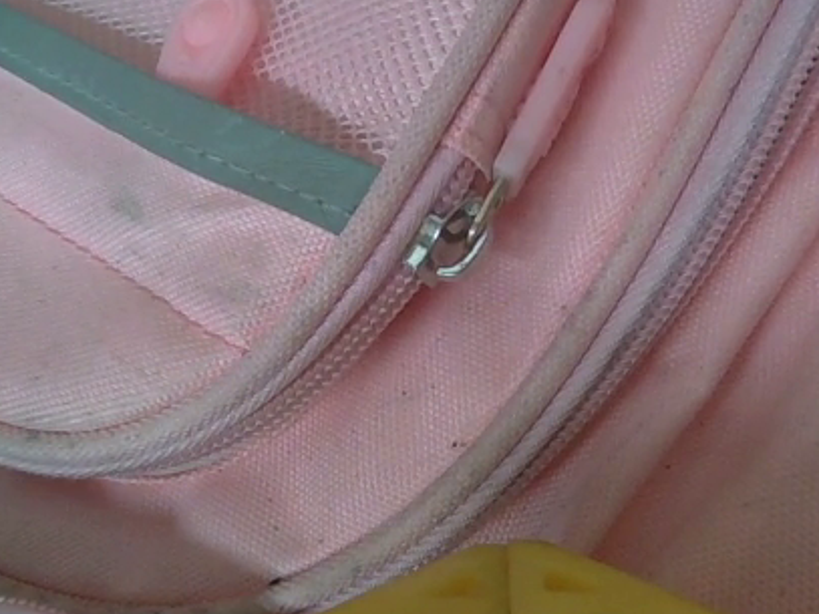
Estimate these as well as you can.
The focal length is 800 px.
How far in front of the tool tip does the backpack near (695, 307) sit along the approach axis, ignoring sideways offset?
1cm
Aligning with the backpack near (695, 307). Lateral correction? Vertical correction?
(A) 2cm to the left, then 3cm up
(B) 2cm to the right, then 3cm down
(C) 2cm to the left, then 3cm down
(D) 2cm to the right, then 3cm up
D
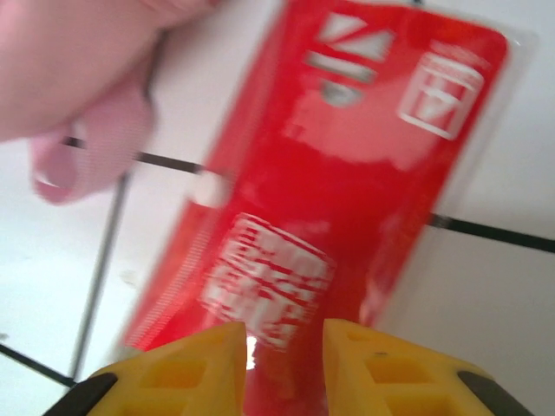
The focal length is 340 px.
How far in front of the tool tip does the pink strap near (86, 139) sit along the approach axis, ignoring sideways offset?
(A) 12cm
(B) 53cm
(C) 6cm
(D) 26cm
C
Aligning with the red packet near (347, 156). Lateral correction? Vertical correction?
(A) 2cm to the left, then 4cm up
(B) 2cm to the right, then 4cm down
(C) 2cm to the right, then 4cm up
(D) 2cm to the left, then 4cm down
C
